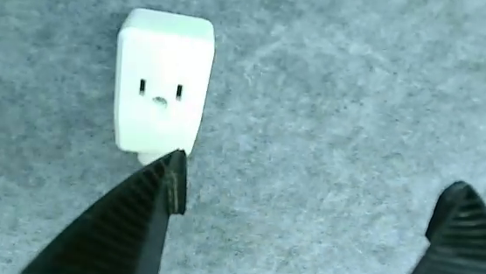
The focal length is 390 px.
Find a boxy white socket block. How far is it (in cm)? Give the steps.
Pixel: (164, 47)
Edge pixels: (116, 81), (205, 96)
Span in the image = √((205 − 116)² + (96 − 81)²) = 90 px
True span ≈ 3.0 cm
Depth = focal length × true span ÷ span in the image = 390 × 3.0 ÷ 90 = 13.0 cm
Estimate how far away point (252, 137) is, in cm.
16.3
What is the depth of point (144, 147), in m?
0.14
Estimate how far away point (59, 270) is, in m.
0.08
